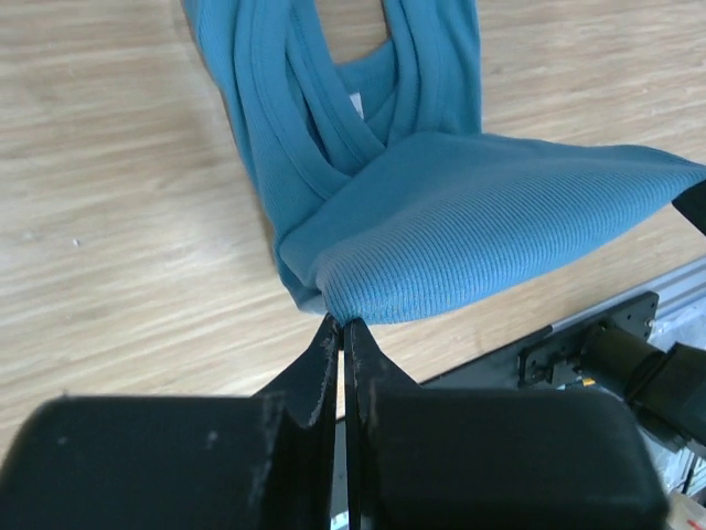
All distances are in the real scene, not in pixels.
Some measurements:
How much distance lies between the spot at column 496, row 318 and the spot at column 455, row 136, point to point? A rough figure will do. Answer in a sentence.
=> It's about 201mm.
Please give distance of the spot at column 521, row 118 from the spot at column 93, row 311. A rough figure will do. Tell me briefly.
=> Close to 314mm.
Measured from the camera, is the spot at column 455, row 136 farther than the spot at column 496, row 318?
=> No
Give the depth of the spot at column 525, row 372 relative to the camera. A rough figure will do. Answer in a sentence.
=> The spot at column 525, row 372 sits about 432mm away.
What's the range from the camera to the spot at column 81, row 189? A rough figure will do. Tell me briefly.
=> Roughly 218mm from the viewpoint.
